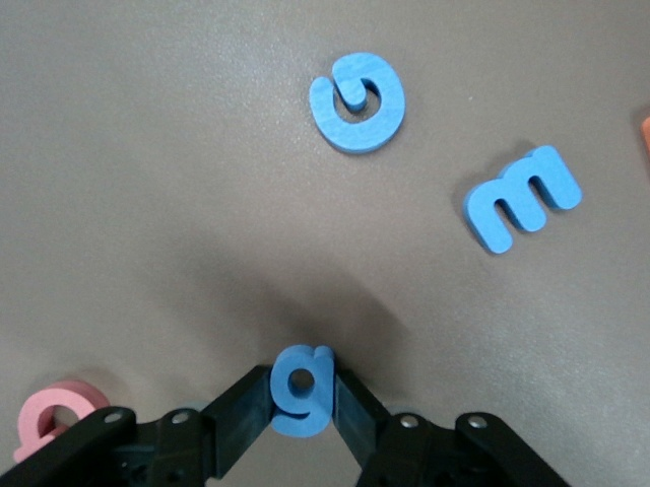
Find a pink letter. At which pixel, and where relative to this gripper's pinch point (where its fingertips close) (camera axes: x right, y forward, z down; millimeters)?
(54,414), offset (-99, -9, 4)

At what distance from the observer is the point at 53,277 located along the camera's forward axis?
15.0cm

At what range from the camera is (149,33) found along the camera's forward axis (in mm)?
140

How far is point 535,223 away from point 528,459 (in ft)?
0.25

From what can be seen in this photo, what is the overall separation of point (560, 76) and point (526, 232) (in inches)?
2.21

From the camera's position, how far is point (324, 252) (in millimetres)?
146

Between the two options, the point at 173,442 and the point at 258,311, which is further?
the point at 258,311

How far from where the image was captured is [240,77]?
14.1 centimetres

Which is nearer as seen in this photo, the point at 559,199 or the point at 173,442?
the point at 173,442

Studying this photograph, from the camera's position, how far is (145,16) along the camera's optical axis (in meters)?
0.14

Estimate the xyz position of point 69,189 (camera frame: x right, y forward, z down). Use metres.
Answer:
(-0.097, 0.146, -0.022)

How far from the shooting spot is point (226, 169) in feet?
0.47

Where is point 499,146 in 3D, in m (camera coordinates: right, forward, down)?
(0.061, 0.141, -0.036)

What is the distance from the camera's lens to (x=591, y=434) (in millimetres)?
151

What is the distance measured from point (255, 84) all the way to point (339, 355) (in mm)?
105

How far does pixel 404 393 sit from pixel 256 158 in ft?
0.34

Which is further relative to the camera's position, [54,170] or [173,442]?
[54,170]

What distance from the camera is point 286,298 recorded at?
14.9cm
